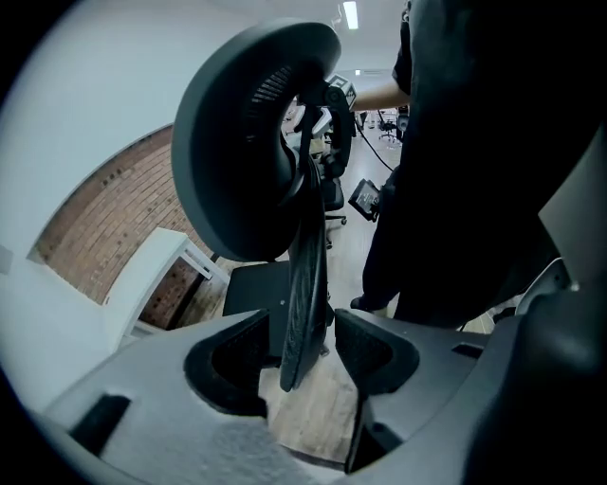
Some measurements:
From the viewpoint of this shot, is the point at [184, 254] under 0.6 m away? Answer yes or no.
no
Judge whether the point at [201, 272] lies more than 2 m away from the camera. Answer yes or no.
no
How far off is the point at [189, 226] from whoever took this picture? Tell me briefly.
The camera is 1.21 m from the point at [189, 226].
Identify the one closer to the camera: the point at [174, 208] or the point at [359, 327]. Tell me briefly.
The nearer one is the point at [359, 327].
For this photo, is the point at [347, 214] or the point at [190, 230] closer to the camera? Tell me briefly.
Closer: the point at [190, 230]
